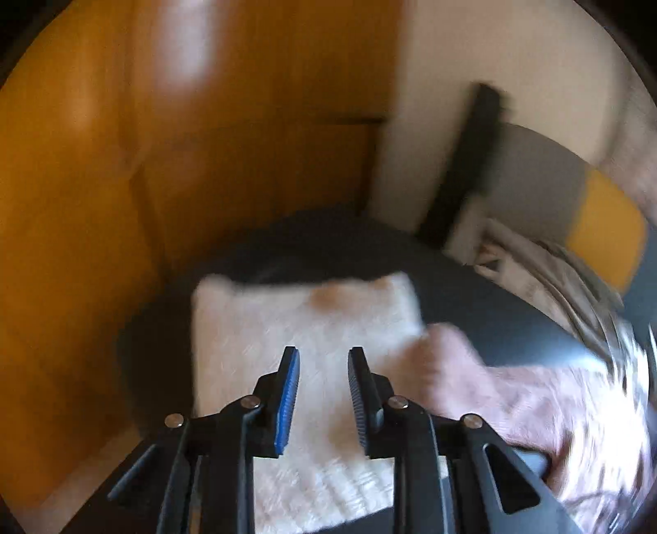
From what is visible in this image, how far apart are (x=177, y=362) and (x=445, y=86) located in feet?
4.067

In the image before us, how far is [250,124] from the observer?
44.7 cm

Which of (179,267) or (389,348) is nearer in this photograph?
(389,348)

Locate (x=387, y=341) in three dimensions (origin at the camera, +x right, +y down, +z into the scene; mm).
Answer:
(56, 51, 214)

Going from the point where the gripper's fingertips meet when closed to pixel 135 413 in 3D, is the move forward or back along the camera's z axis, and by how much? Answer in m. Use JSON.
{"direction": "forward", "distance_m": 0.063}

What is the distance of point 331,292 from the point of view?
0.826ft

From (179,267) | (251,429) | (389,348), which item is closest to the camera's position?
(251,429)

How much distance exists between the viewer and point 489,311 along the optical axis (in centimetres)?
35.1

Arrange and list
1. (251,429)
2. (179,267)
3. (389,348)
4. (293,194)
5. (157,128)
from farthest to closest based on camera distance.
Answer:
(293,194) → (179,267) → (157,128) → (389,348) → (251,429)

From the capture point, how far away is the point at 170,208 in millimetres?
402

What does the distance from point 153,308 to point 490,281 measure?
1.883 ft

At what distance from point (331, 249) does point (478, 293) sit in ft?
0.894

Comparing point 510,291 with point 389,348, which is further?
point 510,291

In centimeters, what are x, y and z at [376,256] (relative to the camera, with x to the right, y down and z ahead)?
(9.0, -4.6, 42.6)

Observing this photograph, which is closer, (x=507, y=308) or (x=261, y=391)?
(x=261, y=391)

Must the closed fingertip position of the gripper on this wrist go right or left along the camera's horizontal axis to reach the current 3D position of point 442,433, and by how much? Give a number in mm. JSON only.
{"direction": "right", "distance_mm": 39}

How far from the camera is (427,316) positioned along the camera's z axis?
33.5cm

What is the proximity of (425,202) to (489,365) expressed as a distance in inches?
33.05

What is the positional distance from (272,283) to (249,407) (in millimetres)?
292

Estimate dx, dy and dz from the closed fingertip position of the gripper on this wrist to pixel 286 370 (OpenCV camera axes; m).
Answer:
(-0.015, 0.000, -0.034)

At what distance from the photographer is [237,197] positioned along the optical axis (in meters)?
0.523

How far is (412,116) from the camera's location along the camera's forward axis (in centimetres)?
88.8

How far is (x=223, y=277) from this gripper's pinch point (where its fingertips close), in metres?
0.278

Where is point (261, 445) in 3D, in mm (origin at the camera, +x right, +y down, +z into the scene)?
(-19, 49, 63)

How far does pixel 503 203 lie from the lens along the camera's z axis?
0.717 meters

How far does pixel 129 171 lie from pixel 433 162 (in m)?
1.042

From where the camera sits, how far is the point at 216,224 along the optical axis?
0.508 metres
